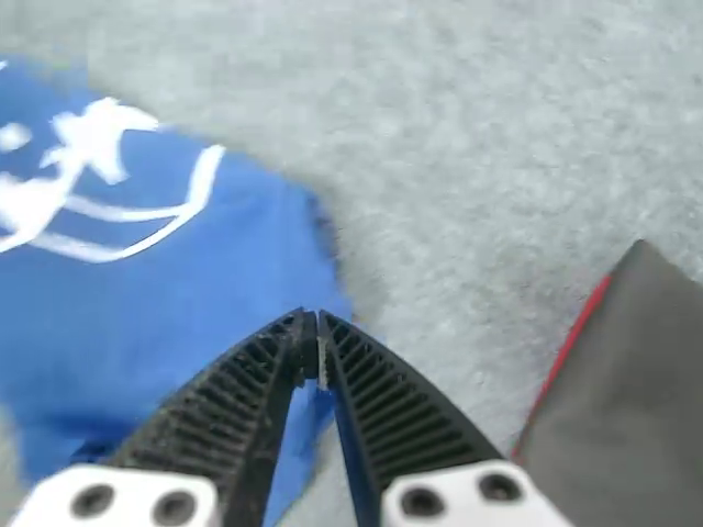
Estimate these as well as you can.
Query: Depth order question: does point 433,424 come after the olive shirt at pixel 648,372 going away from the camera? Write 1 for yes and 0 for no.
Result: 0
